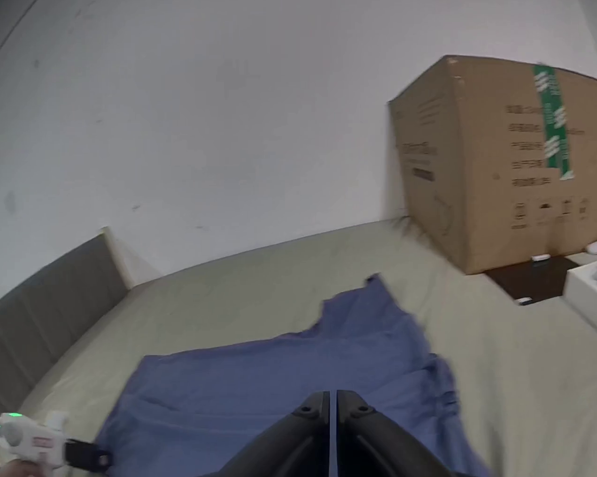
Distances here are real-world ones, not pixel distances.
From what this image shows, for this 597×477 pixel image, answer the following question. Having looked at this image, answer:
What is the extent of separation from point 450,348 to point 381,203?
0.848 m

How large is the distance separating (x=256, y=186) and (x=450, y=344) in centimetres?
99.7

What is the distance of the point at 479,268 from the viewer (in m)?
0.534

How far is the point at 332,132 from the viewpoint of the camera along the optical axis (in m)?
1.064

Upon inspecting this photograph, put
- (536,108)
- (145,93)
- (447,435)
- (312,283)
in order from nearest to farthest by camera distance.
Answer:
(447,435) → (536,108) → (312,283) → (145,93)

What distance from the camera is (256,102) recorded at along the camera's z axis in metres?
1.056

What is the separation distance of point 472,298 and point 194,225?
1184 mm

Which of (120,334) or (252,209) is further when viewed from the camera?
(252,209)

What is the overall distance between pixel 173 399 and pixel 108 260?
3.832 feet

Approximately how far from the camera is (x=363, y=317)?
19.09 inches

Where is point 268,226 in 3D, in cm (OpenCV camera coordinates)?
(-13.7, -5.5, 121.1)

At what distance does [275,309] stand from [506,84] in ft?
2.468

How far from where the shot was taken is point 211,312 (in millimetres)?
729

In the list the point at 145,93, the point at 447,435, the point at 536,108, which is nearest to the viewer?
the point at 447,435

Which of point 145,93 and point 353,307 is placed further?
point 145,93

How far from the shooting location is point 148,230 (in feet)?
4.196

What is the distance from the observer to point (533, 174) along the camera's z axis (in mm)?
438

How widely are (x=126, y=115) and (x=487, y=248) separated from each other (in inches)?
62.25

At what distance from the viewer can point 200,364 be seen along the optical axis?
0.502 metres

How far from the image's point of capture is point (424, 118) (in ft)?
2.111

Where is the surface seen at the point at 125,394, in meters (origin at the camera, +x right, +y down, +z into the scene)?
(-0.412, 0.328, 0.458)

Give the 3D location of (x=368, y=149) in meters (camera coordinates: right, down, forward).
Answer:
(0.281, -0.381, 1.067)

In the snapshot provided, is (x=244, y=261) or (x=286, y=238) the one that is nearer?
(x=244, y=261)
